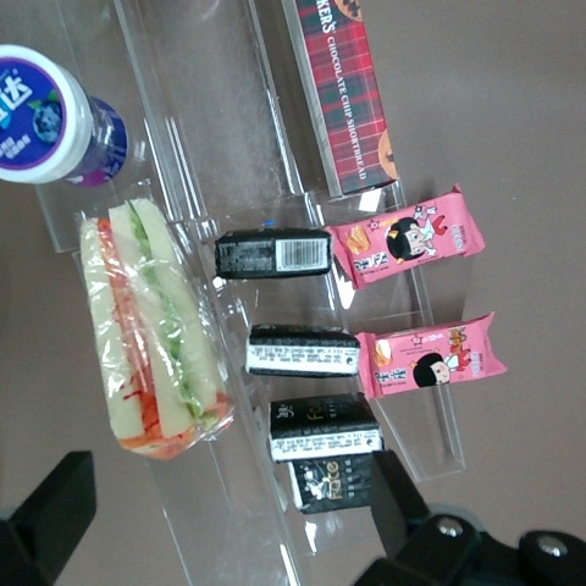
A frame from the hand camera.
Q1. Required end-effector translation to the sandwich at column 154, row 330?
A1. Looks like 4.2 centimeters to the left, 2.8 centimeters up and 6.5 centimeters forward.

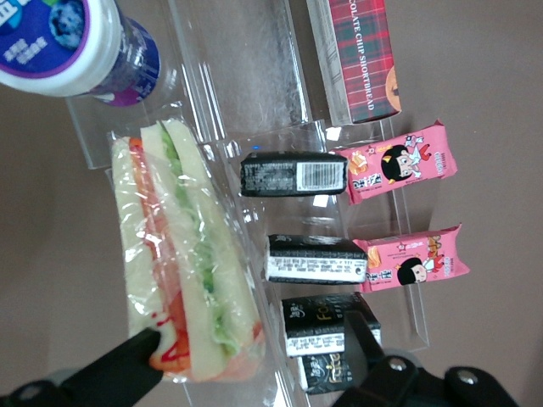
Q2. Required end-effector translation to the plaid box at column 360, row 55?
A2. Looks like 7.2 centimeters to the right, 15.1 centimeters up and 10.5 centimeters forward.

